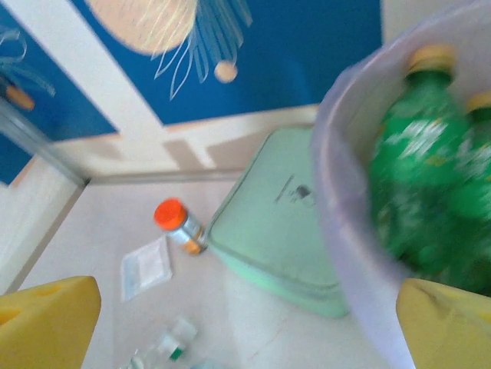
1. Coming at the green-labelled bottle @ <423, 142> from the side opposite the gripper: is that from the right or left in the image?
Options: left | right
right
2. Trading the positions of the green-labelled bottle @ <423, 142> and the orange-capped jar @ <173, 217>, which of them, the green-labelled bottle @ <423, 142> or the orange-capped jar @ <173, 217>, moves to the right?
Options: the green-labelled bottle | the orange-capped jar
the orange-capped jar
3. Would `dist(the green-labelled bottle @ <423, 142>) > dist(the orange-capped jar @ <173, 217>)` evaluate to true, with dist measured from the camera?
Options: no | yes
no
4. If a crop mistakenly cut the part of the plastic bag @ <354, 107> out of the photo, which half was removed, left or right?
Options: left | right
right
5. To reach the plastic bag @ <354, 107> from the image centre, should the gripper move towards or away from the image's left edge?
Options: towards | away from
away from
